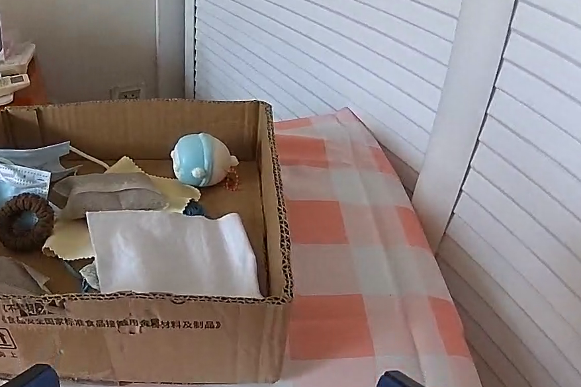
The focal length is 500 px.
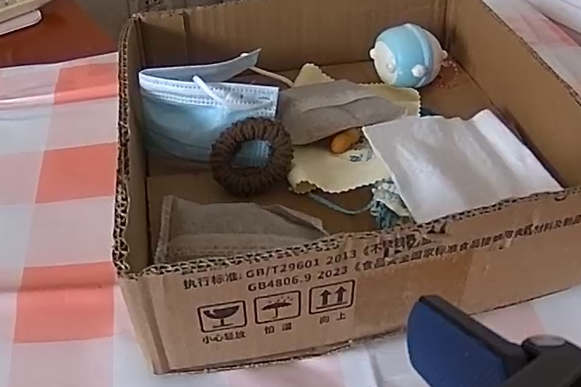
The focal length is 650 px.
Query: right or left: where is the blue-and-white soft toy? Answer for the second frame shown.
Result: Right.
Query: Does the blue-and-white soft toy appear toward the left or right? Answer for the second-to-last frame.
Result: Left.
